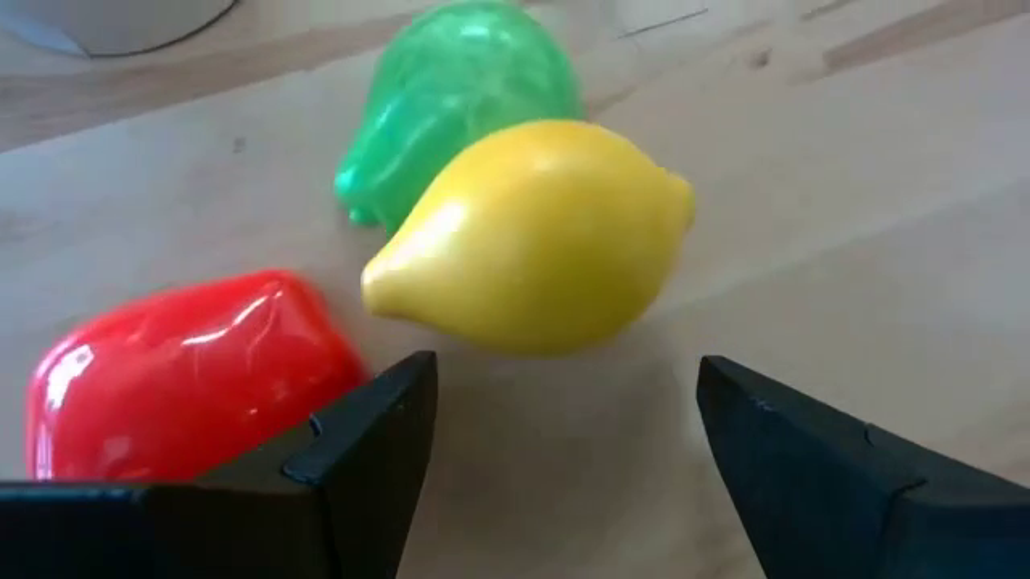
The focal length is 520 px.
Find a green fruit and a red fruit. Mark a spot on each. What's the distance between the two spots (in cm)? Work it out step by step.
Green fruit: pixel (459, 97), depth ≈ 11.0 cm
Red fruit: pixel (184, 370), depth ≈ 9.0 cm
Gap across the image ≈ 7.1 cm
Depth gap = 11.0 - 9.0 = 2.0 cm
Distance = √(gap across the image² + depth gap²) = √(7.1² + 2.0²) = 7.4 cm
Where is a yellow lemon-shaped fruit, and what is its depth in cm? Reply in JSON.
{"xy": [531, 234], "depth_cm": 8.0}
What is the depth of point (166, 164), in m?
0.122
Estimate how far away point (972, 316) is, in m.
0.127
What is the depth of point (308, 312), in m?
0.104
